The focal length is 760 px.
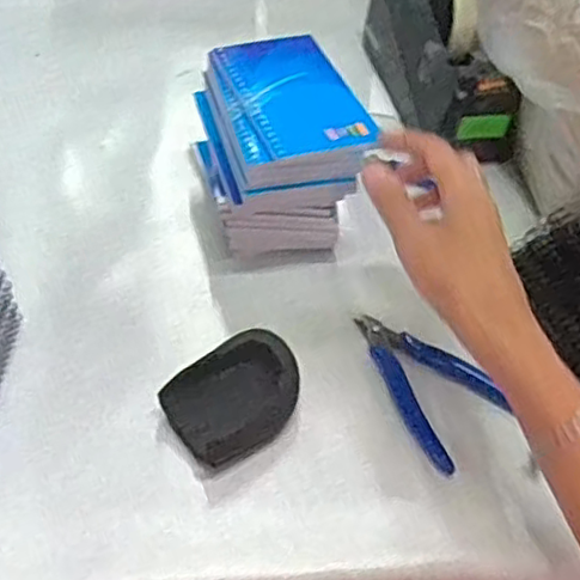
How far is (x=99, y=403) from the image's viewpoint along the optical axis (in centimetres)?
47.4

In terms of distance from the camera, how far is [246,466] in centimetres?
45.8

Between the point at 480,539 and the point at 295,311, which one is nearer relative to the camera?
the point at 480,539

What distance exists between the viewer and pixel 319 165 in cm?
47.9

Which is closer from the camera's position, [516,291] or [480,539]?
[516,291]

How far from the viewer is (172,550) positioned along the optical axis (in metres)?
0.43

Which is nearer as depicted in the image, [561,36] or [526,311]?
[526,311]

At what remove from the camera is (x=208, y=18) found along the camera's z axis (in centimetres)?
75.1

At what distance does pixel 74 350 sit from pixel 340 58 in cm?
40.0

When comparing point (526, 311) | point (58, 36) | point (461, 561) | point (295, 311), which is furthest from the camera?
point (58, 36)

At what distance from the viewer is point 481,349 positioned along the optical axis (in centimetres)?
39.6

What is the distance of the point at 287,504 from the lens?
0.45 m

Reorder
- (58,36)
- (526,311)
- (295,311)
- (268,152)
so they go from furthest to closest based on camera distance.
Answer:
(58,36)
(295,311)
(268,152)
(526,311)

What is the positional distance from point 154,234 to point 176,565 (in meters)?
0.25

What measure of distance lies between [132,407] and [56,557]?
97 mm

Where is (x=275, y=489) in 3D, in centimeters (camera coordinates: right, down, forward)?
(-0.9, 11.7, 45.0)

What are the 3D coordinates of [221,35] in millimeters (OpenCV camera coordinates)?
(-67, -251, 740)

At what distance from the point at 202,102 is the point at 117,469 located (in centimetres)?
27.7

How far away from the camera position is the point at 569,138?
1.822ft

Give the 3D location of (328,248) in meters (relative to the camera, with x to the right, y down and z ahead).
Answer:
(0.028, -0.031, 0.565)

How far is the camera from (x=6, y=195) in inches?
22.57

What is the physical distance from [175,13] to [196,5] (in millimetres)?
27

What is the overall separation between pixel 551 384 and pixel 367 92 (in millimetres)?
399
